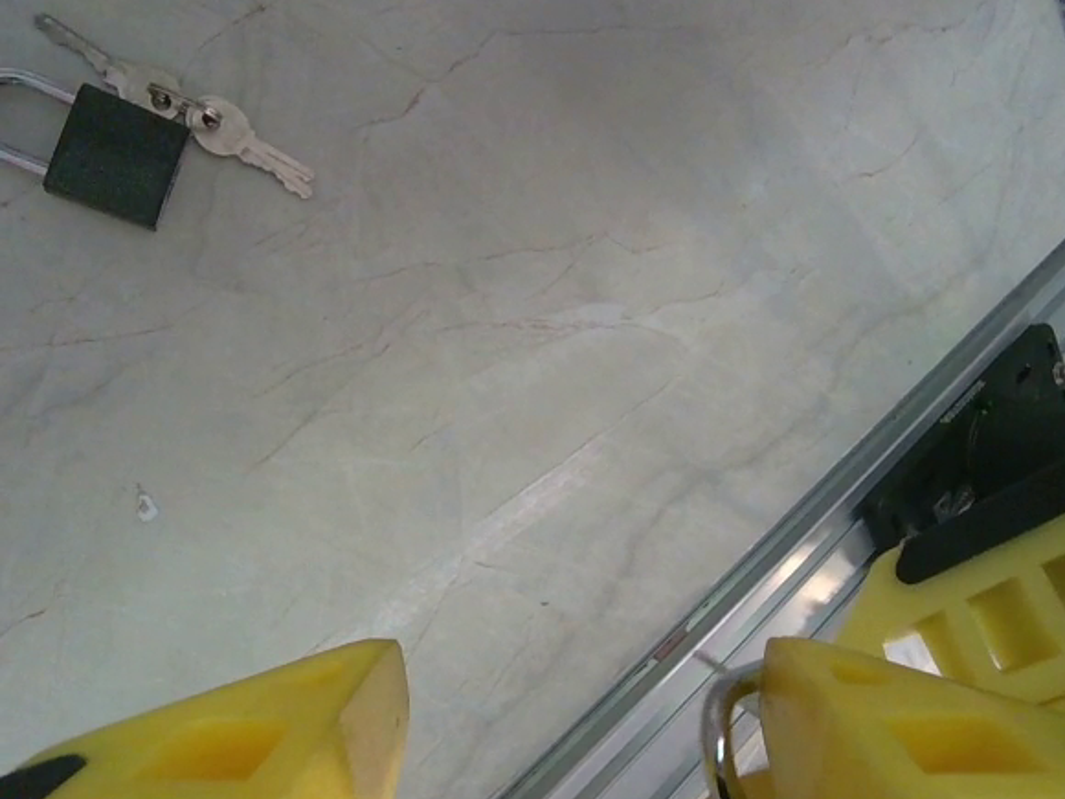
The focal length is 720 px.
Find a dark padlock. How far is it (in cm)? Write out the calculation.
Location: (116, 157)
Endpoints: (62, 195), (100, 90)
Size in the image = √((100 − 62)² + (195 − 90)²) = 112 px
Real size ≈ 3.1 cm
Depth = focal length × real size ÷ size in the image = 720 × 3.1 ÷ 112 = 19.9 cm
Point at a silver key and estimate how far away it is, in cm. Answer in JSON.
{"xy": [223, 129], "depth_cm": 22.2}
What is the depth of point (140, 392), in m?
0.214
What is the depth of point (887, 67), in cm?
38.4
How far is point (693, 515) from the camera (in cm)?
32.1
